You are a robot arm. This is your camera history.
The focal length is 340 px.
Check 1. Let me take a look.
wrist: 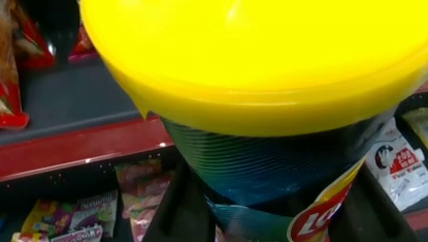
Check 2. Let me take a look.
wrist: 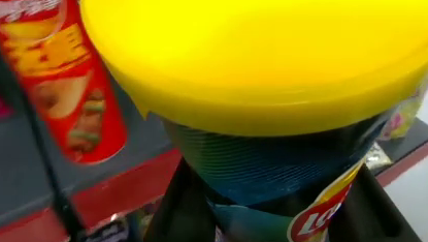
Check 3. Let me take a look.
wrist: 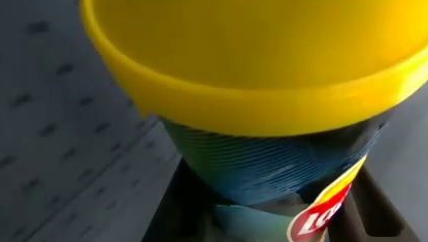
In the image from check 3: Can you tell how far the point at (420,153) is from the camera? 26.5 centimetres.
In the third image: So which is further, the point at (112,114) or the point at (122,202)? The point at (122,202).
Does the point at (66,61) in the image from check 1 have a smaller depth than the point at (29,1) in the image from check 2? No.
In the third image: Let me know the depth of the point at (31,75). 19.0 centimetres.
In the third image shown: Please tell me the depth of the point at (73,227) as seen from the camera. 25.2 centimetres.
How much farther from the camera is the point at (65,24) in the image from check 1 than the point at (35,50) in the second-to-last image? 30.7 centimetres.
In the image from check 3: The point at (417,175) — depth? 25.2 centimetres.
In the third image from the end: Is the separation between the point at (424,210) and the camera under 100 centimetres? Yes.
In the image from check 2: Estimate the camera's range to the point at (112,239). 69.7 centimetres.
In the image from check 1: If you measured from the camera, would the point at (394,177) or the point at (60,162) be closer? The point at (60,162).
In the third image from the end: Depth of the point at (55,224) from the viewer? 78.9 centimetres.
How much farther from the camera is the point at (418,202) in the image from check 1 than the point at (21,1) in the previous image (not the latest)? 46.5 centimetres.
